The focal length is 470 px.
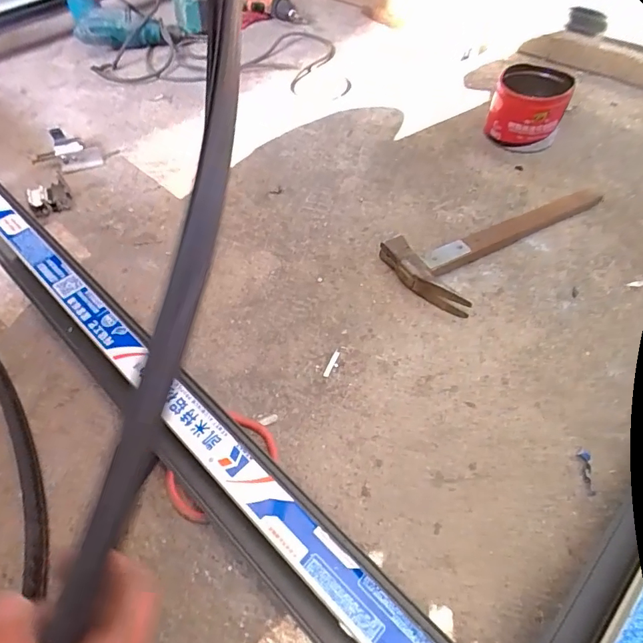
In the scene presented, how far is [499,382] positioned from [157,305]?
16.61 inches

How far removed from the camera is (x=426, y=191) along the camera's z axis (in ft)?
2.29

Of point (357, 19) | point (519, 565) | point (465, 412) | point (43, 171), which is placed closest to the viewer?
point (519, 565)

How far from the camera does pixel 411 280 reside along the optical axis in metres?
0.57

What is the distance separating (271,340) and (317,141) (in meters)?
0.45

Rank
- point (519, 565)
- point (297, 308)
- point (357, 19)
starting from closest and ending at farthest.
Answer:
point (519, 565) < point (297, 308) < point (357, 19)

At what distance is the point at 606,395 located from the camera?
480mm

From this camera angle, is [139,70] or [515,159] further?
[139,70]

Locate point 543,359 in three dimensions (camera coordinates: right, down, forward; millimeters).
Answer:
(244, 42, 512)

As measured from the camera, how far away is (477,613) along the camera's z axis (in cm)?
37.0

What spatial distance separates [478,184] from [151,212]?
504 mm

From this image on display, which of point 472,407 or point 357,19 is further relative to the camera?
point 357,19

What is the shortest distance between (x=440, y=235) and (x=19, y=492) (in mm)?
573

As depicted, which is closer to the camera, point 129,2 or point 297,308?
point 297,308

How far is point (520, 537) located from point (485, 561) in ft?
0.12

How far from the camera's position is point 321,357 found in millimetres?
529

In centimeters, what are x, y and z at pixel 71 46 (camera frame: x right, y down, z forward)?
(-67.6, -74.3, 126.0)

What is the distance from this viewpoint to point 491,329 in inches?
21.30

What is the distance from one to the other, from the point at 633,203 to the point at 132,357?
664mm

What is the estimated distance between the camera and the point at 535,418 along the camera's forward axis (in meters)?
0.47

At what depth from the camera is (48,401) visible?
0.51 metres

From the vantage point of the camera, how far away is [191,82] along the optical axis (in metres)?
1.04

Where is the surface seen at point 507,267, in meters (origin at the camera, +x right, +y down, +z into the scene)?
(0.239, -0.070, 0.601)
